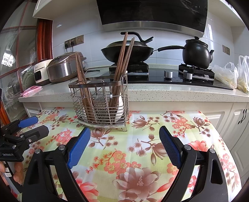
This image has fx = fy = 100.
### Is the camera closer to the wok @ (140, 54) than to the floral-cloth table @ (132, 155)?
nope

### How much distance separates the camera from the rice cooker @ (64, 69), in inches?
21.2in

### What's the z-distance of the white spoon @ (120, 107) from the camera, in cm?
25.5cm

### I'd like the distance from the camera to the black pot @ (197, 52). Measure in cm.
39.9cm

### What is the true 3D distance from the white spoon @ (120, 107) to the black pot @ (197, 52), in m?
0.567m

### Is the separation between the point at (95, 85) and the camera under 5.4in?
nope

